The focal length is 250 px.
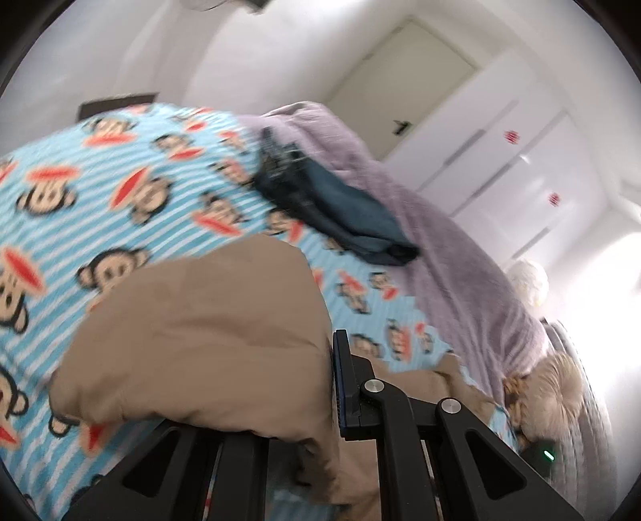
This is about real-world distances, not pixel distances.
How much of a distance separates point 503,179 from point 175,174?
2272mm

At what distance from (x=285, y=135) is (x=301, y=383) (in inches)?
26.41

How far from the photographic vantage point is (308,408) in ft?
0.238

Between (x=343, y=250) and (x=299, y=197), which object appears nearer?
(x=299, y=197)

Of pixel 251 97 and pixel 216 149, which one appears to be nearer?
pixel 216 149

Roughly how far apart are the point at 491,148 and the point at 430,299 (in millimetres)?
1764

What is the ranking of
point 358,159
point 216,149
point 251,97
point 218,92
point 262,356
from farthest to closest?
point 251,97
point 218,92
point 358,159
point 216,149
point 262,356

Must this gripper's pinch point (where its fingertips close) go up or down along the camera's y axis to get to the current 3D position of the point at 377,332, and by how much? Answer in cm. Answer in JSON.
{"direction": "down", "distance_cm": 5.3}

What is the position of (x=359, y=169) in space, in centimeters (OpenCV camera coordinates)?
(12.4, -34.7, 76.6)

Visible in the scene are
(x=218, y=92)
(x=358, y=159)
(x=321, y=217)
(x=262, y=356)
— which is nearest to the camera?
(x=262, y=356)

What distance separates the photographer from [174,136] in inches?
10.58

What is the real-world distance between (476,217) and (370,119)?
4.476ft

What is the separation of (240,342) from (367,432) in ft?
0.176

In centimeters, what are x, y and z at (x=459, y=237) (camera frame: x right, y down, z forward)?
(54.5, -14.5, 86.8)

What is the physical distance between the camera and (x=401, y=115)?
5.973 ft

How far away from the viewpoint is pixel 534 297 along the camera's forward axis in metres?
1.602

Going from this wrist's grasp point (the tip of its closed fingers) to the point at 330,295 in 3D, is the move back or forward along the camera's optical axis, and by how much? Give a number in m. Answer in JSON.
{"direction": "forward", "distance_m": 0.197}

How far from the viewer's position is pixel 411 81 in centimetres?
160.5

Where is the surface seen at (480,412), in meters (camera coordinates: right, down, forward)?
(0.317, 0.279, 0.364)

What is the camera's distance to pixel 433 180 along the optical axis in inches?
73.16

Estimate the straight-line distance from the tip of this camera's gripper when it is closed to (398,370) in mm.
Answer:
264

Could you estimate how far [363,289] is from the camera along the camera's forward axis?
40.4 cm

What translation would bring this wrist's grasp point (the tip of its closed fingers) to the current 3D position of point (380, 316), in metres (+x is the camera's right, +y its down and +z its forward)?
(0.096, 0.035, 0.263)

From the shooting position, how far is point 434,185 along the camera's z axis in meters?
1.881

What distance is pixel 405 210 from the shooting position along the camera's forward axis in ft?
2.643

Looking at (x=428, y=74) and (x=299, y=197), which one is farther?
(x=428, y=74)

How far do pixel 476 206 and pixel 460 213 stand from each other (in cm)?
16.9
